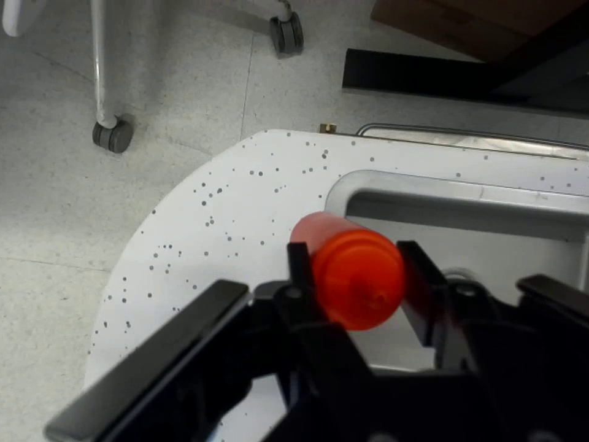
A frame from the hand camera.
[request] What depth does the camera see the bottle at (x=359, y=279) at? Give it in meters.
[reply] Approximately 0.150 meters.
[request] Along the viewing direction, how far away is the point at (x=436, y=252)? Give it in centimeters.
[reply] 38.4 centimeters or so.
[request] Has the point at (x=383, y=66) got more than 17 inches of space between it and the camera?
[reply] yes
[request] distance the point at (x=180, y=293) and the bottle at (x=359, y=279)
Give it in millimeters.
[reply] roughly 201 millimeters
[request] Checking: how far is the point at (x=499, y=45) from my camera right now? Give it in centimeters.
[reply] I'd estimate 76.5 centimeters.
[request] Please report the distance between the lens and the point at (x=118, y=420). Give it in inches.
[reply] Roughly 3.1 inches.
